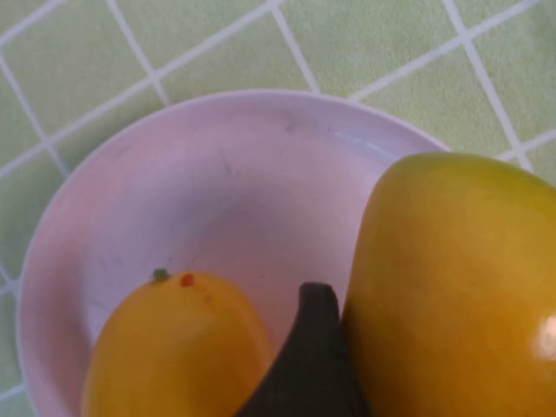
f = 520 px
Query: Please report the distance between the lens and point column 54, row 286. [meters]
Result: 0.199
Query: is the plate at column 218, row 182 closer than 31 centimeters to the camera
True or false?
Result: true
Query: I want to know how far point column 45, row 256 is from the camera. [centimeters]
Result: 19.1
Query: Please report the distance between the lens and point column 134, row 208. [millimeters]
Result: 196
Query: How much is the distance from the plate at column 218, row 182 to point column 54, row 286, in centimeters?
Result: 7.4
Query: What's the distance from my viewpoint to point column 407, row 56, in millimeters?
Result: 172
